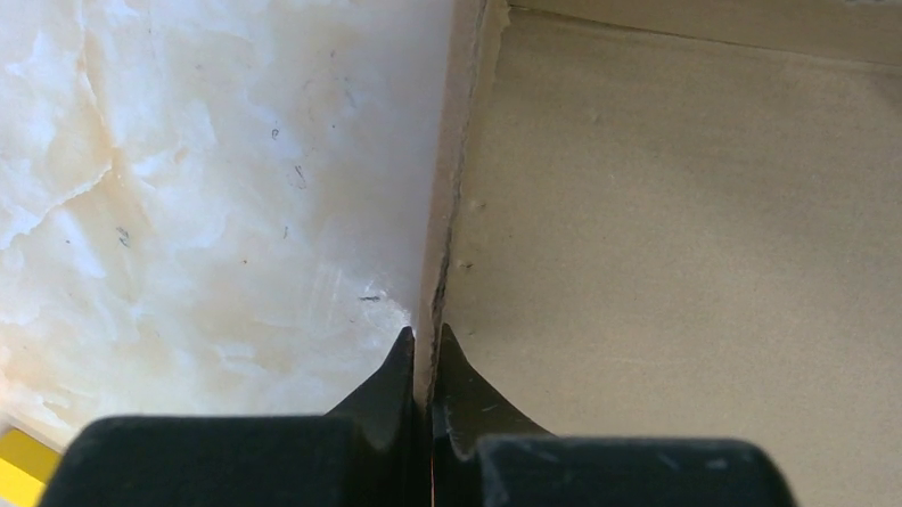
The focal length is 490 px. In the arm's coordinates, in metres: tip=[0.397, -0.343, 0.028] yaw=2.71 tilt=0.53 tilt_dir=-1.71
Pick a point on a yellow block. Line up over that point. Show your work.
Yellow block: at (18, 464)
Spot straight below the gripper: (431, 325)
Error right in the image ~ -0.167 m
Error up in the image ~ -0.073 m
Image right, in the arm's axes = (cos(yaw), sin(yaw)) = (cos(2.71), sin(2.71)) = (-0.908, 0.418)
Image up, in the arm's axes = (-sin(yaw), cos(yaw)) = (-0.418, -0.908)
Move = error right * image right + error up * image up = -0.167 * (-0.908, 0.418) + (-0.073) * (-0.418, -0.908) = (0.182, -0.004) m
Target = tip + move = (0.397, -0.343) + (0.182, -0.004) = (0.579, -0.347) m
Distance to move = sqrt(0.182**2 + (-0.004)**2) = 0.182 m
Lined up before the move (within 0.02 m)? 0.182 >= 0.02, so no
